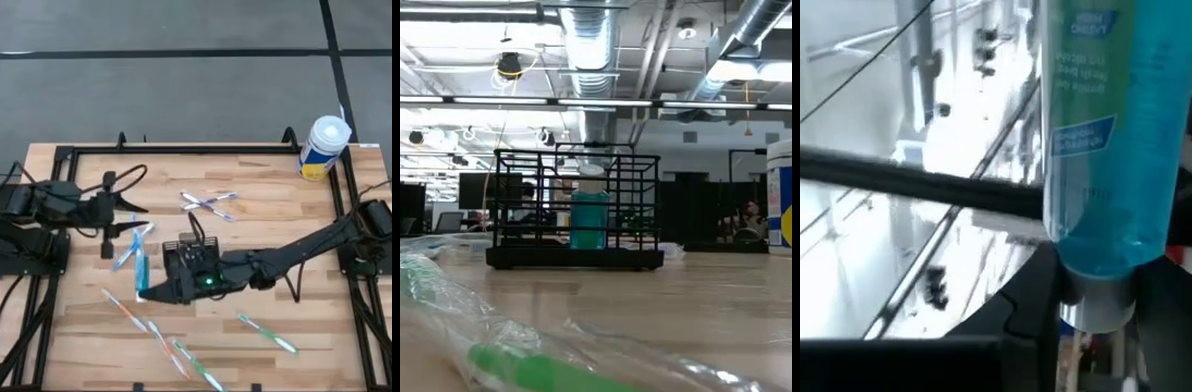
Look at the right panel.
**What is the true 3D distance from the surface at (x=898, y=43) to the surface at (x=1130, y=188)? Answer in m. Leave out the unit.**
4.007

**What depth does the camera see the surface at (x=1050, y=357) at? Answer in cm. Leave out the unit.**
7.7

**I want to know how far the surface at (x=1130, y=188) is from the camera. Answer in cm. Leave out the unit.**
7.9

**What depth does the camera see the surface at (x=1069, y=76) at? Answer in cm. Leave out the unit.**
7.5

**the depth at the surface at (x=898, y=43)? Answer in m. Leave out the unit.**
3.730

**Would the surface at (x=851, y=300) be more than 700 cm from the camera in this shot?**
No

